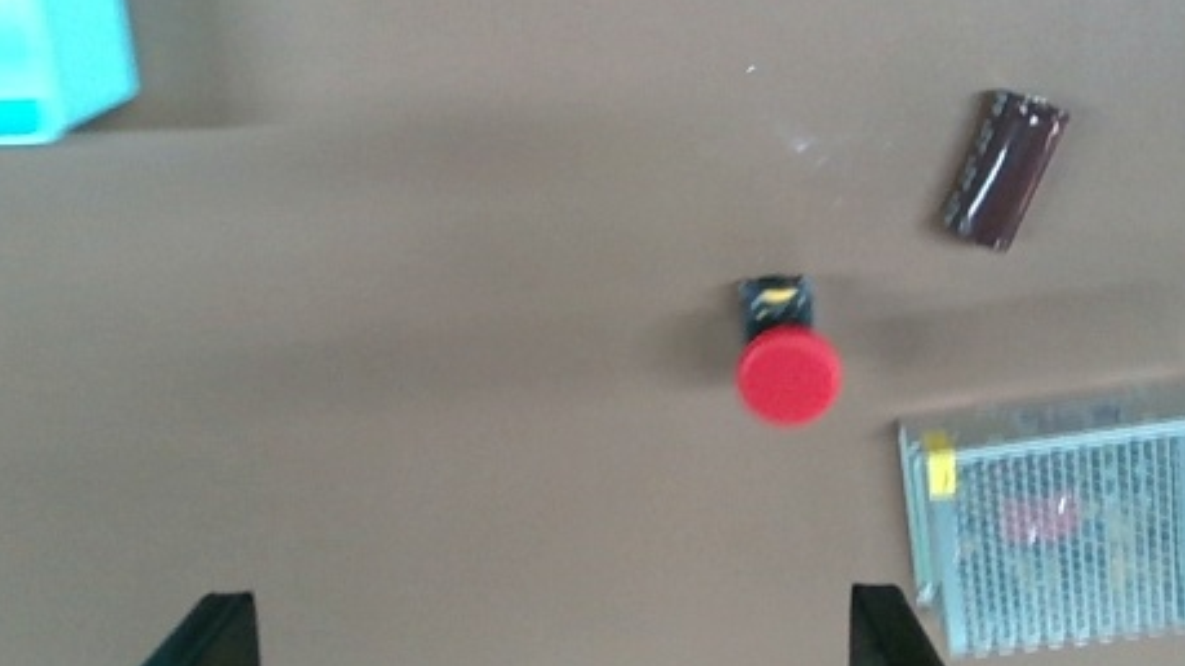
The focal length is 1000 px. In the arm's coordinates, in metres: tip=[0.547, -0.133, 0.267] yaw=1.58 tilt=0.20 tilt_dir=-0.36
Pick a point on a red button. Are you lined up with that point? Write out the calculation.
Red button: at (788, 375)
Where the gripper would land: (645, 199)
Offset right in the image ≈ 0.057 m
Offset up in the image ≈ -0.048 m
Image right, in the arm's axes = (cos(yaw), sin(yaw)) = (cos(1.58), sin(1.58)) = (-0.009, 1.000)
Image up, in the arm's axes = (-sin(yaw), cos(yaw)) = (-1.000, -0.009)
Move = offset right × image right + offset up × image up = 0.057 × (-0.009, 1.000) + (-0.048) × (-1.000, -0.009) = (0.047, 0.057) m
New position = tip + move = (0.547, -0.133) + (0.047, 0.057) = (0.594, -0.076) m
Distance to move = √(0.047² + 0.057²) = 0.074 m
Lined up (within 0.02 m)? 0.074 ≥ 0.02, so no
